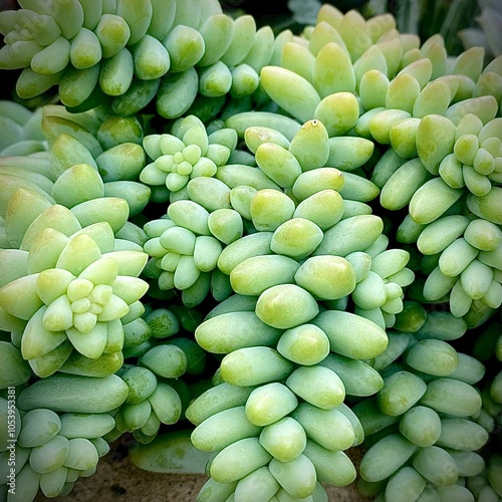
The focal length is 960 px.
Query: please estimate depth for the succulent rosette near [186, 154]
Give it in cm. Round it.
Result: About 27 centimetres.
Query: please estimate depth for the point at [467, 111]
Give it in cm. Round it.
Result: About 26 centimetres.
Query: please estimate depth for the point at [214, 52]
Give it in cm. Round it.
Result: About 28 centimetres.
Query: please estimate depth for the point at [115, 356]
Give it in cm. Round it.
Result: About 24 centimetres.
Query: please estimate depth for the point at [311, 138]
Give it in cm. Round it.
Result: About 26 centimetres.
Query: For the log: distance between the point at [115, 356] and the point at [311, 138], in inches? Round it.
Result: About 3 inches.
